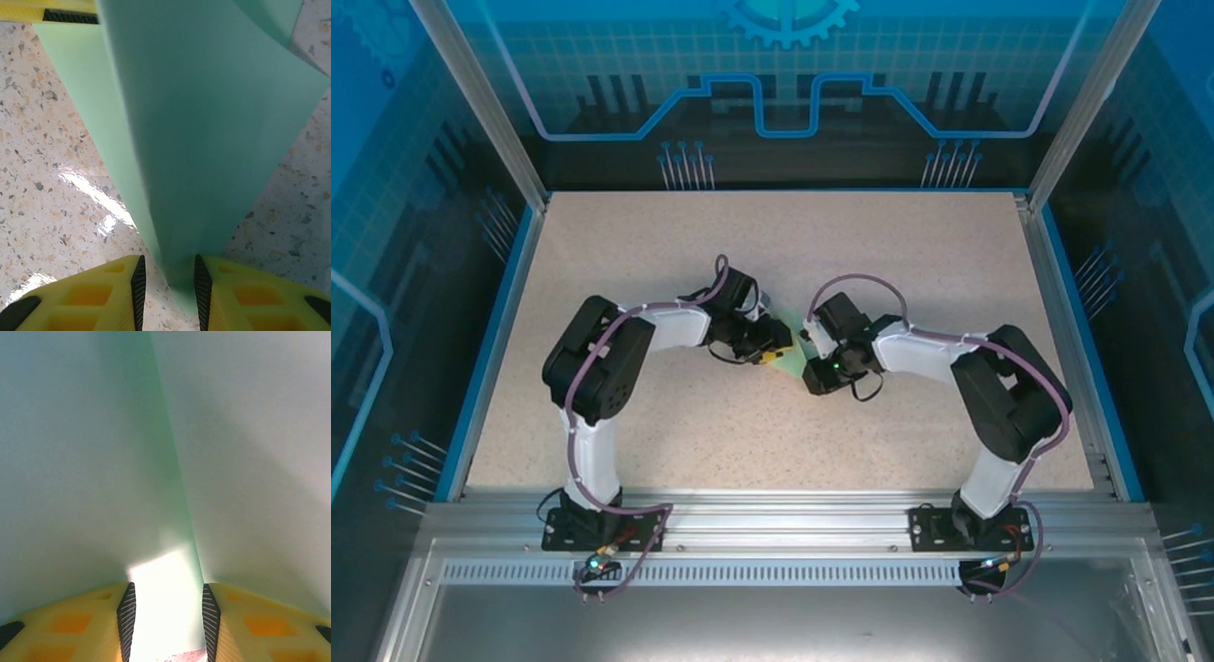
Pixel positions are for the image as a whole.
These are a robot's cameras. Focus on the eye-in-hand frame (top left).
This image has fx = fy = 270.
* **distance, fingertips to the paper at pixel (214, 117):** 0.05 m.
